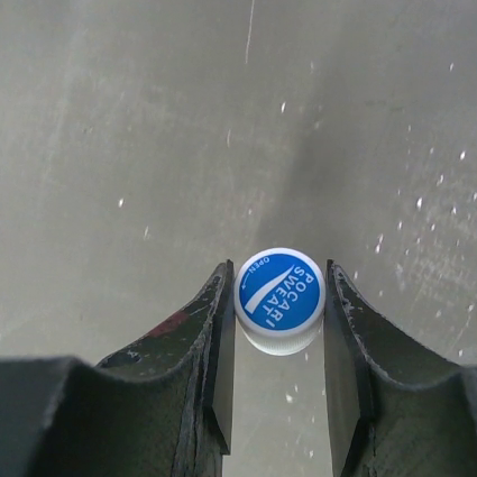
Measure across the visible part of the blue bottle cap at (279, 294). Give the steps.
True span ≈ 3.2 cm
Edges: (279, 248), (279, 355)
Span in the image = 355 − 248 = 107 px
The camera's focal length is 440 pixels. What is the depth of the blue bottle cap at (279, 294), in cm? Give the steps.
Distance = focal length × true span / span in the image = 440 × 3.2 / 107 = 13.2 cm
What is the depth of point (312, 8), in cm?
16.0
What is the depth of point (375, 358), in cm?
7.5
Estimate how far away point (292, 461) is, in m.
0.200
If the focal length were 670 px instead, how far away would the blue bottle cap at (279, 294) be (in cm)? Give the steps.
Distance = focal length × true span / span in the image = 670 × 3.2 / 107 = 20.0 cm
